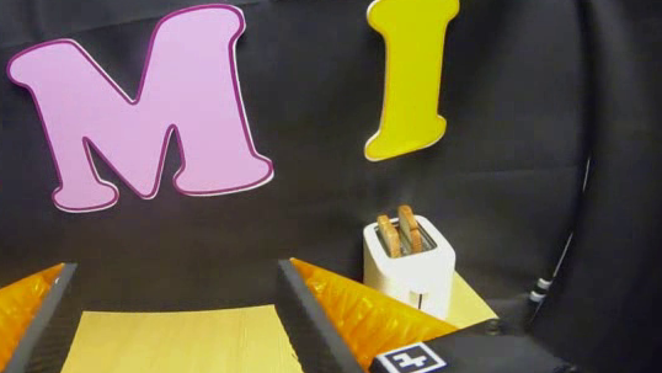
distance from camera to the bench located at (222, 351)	66 cm
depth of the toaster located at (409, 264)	61 cm
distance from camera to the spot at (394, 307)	13 cm
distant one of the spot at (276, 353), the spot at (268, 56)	the spot at (276, 353)
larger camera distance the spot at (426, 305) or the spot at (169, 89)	the spot at (426, 305)
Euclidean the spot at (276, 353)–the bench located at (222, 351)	10 cm
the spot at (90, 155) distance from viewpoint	49 cm
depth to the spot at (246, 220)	65 cm
